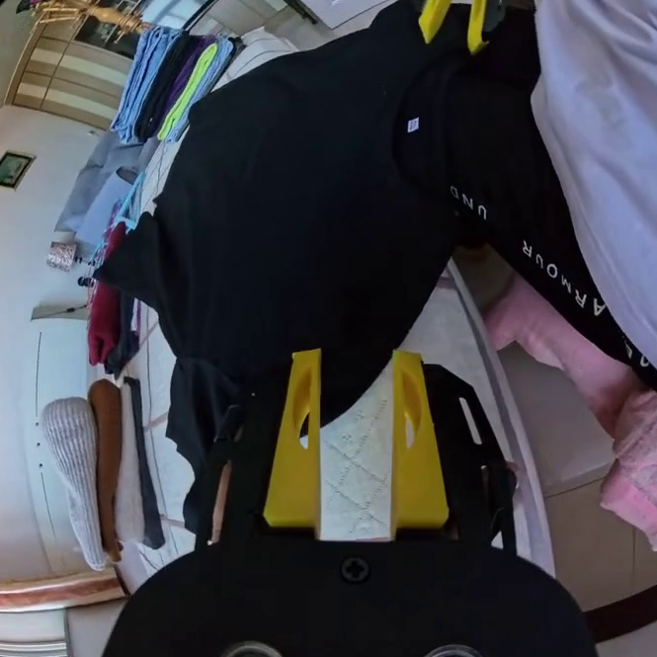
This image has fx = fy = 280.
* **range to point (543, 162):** 6.6 inches
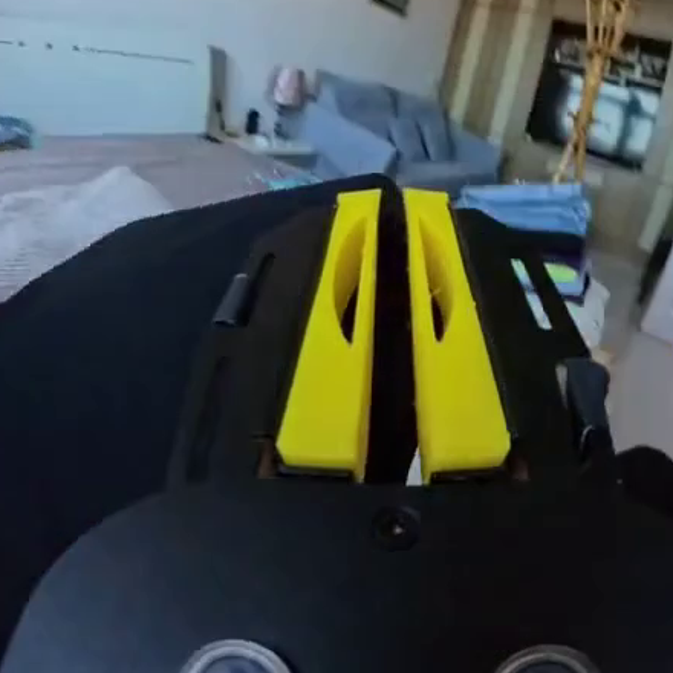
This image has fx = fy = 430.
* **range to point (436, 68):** 162.2 inches
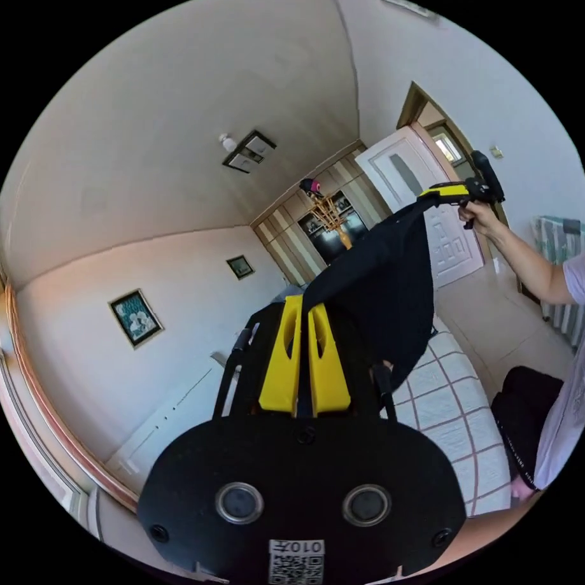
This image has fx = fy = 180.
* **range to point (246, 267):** 156.1 inches
